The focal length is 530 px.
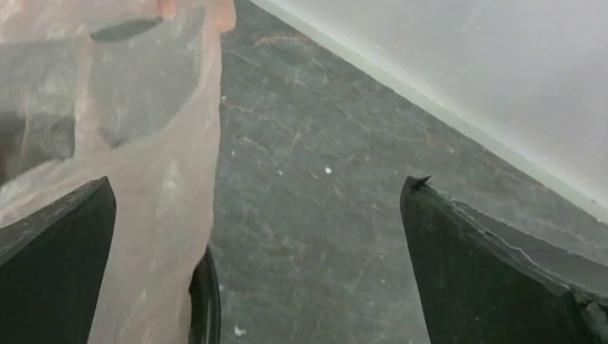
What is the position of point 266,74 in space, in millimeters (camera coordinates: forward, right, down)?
(666, -48, -125)

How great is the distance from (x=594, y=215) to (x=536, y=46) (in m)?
0.213

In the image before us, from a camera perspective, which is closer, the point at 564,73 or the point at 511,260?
the point at 511,260

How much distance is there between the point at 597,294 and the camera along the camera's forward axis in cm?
7.3

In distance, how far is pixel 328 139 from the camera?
632 millimetres

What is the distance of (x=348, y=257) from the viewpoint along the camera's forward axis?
0.567 meters

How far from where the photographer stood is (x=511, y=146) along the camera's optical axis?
651 mm

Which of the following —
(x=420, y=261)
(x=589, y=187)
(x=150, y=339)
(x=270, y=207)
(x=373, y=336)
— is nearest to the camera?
(x=420, y=261)

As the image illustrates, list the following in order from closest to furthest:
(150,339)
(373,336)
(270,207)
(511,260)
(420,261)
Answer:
1. (511,260)
2. (420,261)
3. (150,339)
4. (373,336)
5. (270,207)

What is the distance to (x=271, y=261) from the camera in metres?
0.553

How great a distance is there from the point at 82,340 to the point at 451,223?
0.088 m

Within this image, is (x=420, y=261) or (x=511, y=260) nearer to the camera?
(x=511, y=260)

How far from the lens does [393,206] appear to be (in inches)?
23.64

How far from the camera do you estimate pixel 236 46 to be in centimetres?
68.3

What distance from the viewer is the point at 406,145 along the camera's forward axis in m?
0.641

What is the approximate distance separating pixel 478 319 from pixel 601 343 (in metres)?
0.037

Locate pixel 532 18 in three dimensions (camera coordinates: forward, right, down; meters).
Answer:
(0.532, 0.227, -0.154)

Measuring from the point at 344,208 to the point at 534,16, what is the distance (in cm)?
27.6

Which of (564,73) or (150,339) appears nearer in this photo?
(150,339)

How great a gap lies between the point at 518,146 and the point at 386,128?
15.8 cm

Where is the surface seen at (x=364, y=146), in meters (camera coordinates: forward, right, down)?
(0.633, 0.070, -0.031)

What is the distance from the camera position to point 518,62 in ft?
1.891

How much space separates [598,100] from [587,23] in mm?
89
